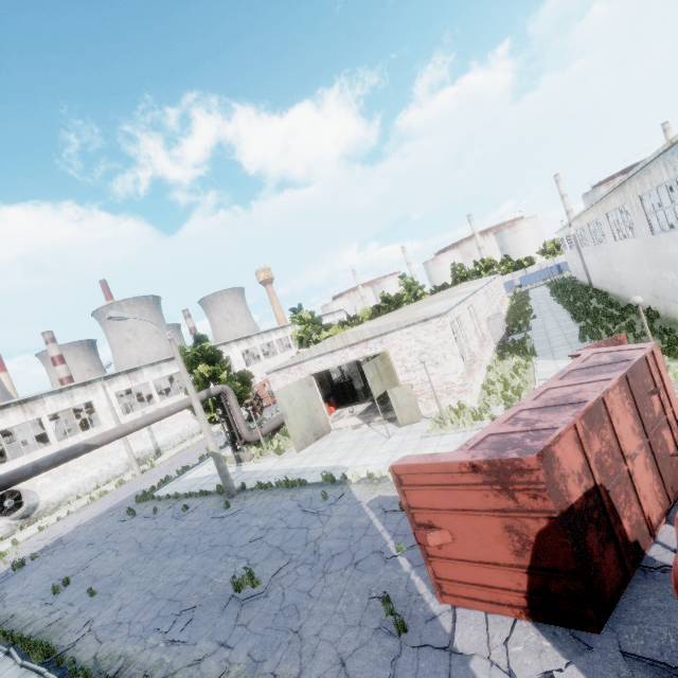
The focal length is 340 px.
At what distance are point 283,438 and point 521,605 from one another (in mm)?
20323

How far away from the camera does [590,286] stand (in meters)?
39.9

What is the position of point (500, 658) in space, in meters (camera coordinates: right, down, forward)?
(2.69, 5.31, 5.64)

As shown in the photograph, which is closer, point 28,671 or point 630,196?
point 28,671

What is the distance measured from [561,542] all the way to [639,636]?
1.68 m

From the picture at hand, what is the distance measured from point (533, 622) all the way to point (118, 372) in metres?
39.5

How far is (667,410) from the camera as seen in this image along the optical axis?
305 inches

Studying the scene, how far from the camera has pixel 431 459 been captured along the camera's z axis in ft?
21.2

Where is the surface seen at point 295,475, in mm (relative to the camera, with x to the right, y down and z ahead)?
(-2201, 6814, 16969)

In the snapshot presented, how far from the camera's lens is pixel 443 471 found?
626cm

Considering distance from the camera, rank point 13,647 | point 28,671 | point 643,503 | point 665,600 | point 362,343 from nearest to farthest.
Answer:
point 665,600 → point 643,503 → point 28,671 → point 13,647 → point 362,343

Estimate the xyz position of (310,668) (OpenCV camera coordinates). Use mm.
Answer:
(-556, 6540, 6719)

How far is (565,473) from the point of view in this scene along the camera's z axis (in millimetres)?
5699

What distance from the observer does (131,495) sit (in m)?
24.9

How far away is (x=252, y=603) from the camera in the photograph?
30.0ft

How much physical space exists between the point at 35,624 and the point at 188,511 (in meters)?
6.32

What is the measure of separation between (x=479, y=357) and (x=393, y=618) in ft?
57.3

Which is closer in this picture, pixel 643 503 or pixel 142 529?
pixel 643 503

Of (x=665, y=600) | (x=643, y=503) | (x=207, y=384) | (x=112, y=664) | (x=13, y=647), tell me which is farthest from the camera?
(x=207, y=384)

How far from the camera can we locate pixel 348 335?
1952 cm

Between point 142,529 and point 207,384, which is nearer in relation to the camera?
point 142,529

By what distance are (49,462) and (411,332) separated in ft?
56.7

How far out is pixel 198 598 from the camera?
1010 centimetres
